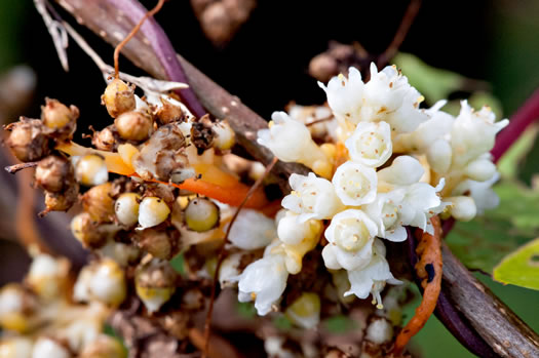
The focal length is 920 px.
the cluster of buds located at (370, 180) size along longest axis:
2.0 centimeters
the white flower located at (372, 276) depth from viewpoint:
6.0 centimeters
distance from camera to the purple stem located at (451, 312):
6.0 centimeters
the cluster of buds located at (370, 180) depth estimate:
5.9 centimeters
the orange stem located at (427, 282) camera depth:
6.0 centimeters
